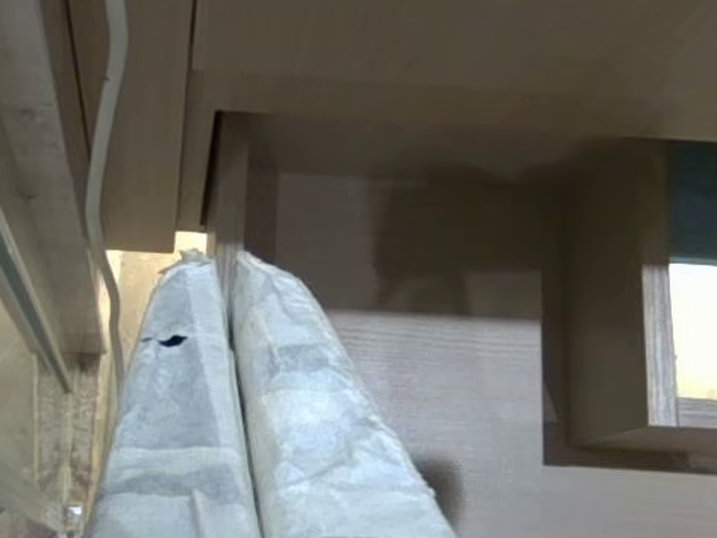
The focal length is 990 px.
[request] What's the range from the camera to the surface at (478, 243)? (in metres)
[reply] 0.712 m.
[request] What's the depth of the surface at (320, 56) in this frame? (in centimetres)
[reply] 46.6 cm.
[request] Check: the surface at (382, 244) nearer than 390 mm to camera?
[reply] No.
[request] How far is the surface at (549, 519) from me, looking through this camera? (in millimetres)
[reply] 680 mm.
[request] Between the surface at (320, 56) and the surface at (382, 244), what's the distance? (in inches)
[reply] 9.6 in.
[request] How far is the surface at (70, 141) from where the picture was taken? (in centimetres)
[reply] 45.3 cm.
